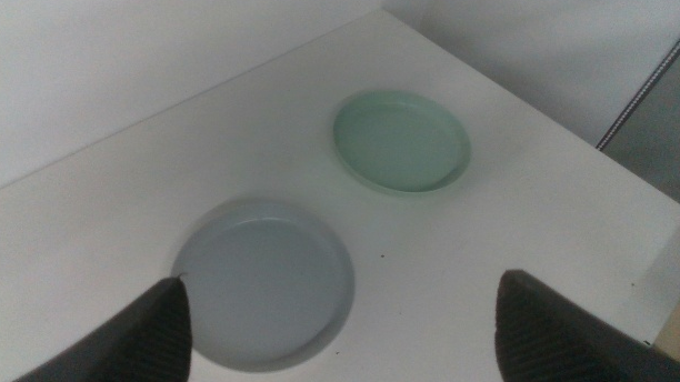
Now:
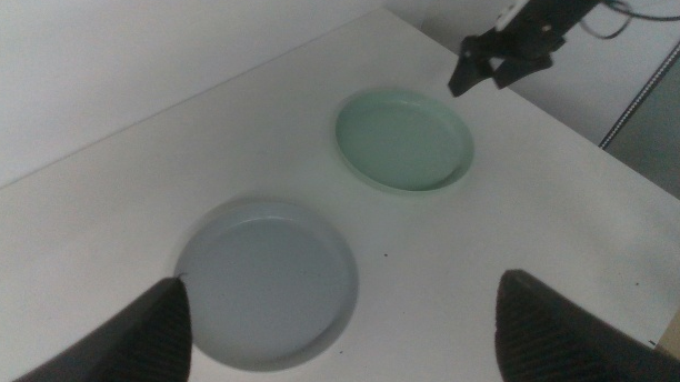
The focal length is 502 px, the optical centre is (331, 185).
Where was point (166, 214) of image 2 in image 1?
[164, 215]
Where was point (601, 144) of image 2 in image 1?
[598, 146]
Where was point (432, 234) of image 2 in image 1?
[429, 235]
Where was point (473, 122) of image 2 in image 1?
[471, 123]
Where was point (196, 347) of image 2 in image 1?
[194, 347]
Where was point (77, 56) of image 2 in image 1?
[75, 57]
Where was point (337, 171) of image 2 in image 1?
[334, 172]
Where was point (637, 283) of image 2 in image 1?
[633, 284]
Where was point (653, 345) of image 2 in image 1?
[649, 345]
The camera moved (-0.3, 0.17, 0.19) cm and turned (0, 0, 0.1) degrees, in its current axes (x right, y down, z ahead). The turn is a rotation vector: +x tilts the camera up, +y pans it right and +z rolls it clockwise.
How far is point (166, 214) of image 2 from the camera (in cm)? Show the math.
Same point in image 1: (164, 215)
Lens distortion: small
Corrected for the turn = (164, 215) rotated by (0, 0, -0.1) degrees = (164, 215)
Disparity in x = 164 - 166 = -2 px, too small to triangulate
Estimated depth ≈ 58.2 cm
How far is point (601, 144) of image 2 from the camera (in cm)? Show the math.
Same point in image 1: (598, 146)
Lens distortion: small
Corrected for the turn = (598, 146) rotated by (0, 0, -0.1) degrees = (598, 146)
Disparity in x = 598 - 601 = -3 px, too small to triangulate
Estimated depth ≈ 87.2 cm
